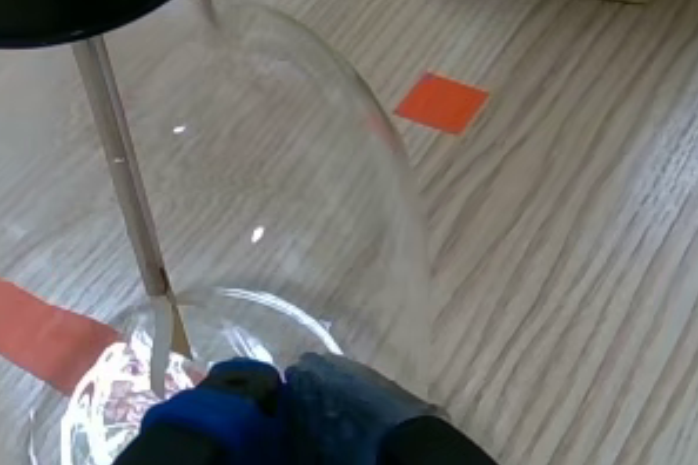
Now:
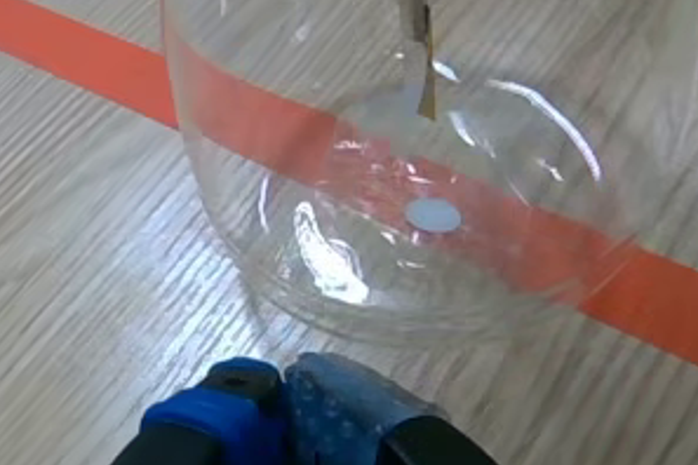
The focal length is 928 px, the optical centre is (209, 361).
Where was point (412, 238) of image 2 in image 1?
out of view
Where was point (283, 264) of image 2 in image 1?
out of view
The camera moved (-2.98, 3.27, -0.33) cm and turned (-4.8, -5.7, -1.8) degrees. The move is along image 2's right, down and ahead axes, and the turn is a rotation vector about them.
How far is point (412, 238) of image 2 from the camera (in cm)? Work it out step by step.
Same point in image 1: out of view, so can't triangulate
Estimated depth ≈ 20.2 cm
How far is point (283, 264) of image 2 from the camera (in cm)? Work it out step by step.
Same point in image 1: out of view, so can't triangulate
Estimated depth ≈ 20.6 cm
